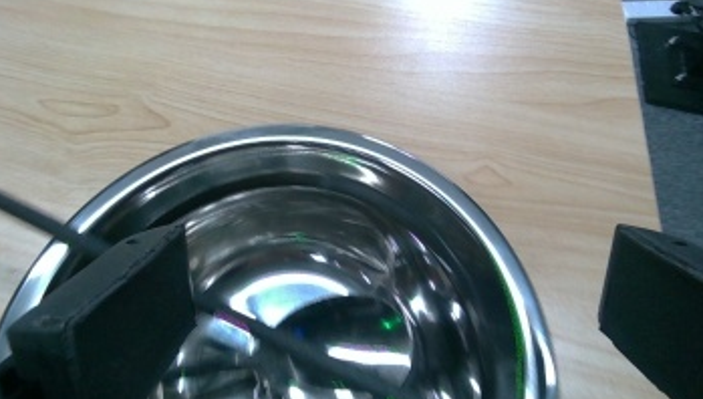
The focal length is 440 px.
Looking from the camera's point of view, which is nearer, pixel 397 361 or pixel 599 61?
pixel 397 361

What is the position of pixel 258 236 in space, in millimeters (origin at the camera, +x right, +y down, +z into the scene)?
(-32, 13, 153)

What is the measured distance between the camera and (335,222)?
0.152 metres

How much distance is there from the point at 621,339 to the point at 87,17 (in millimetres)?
272

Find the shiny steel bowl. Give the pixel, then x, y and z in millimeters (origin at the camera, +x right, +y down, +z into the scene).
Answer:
[492,246], at (40, 14, 124)

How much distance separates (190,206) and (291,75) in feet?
0.347

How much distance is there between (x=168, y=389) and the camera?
0.439ft

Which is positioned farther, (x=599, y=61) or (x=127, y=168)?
(x=599, y=61)

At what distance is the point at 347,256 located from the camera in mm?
156

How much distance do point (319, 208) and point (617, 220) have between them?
13.4cm

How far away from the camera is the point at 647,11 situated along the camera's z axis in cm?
127.1

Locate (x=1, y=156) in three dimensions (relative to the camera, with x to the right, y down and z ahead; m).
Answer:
(-0.149, -0.018, 0.187)

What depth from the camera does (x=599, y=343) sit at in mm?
162

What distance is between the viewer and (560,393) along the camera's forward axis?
152 mm

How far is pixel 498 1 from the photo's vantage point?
0.261 meters

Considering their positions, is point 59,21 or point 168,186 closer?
point 168,186

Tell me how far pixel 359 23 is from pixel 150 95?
0.116m

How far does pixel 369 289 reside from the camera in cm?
15.2
